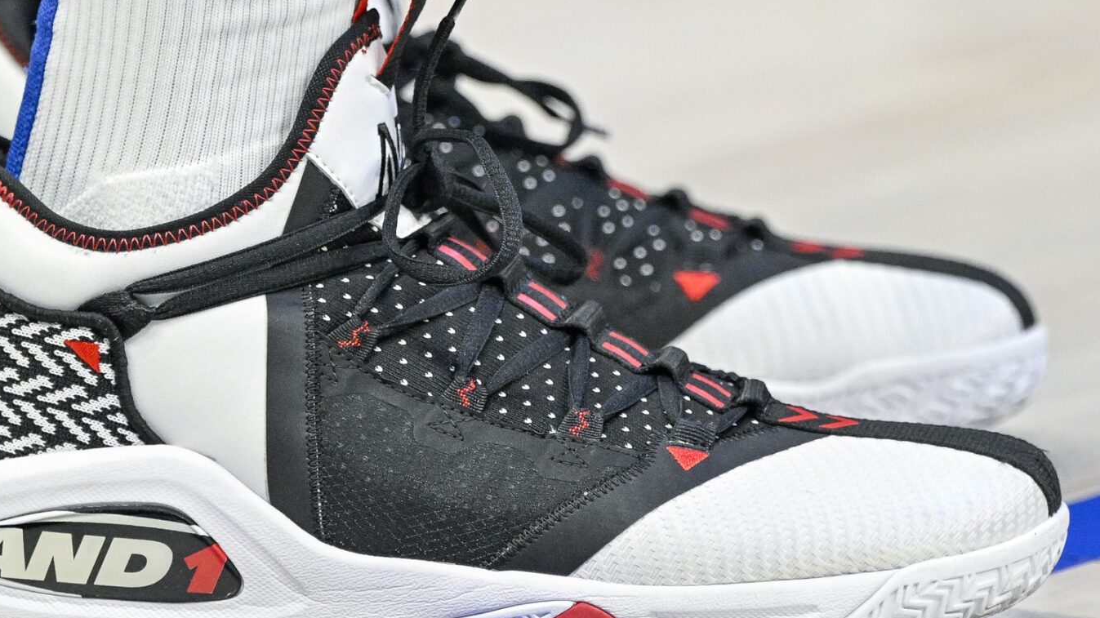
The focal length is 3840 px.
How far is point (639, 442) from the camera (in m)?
1.042
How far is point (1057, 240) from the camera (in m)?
1.400
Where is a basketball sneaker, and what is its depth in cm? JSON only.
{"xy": [381, 440], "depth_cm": 103.5}
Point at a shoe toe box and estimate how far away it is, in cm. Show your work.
Position in the image: (839, 513)
Opposite edges: (576, 571), (1052, 475)
Span in the image = √((1052 - 576)² + (571 - 475)²) = 486 px
Physical span ≈ 13.0 cm
Distance from the camera = focal length · physical span / span in the image = 3840 · 13.0 / 486 = 102.7 cm
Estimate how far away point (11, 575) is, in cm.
105.1
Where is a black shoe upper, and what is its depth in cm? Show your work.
Position in the image: (628, 220)
Opposite edges: (395, 69), (1029, 321)
Span in the image = √((1029 - 395)² + (321 - 69)²) = 682 px
Physical span ≈ 21.3 cm
Distance from the camera = focal length · physical span / span in the image = 3840 · 21.3 / 682 = 119.9 cm
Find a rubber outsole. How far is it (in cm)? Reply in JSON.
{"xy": [452, 590], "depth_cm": 103.4}
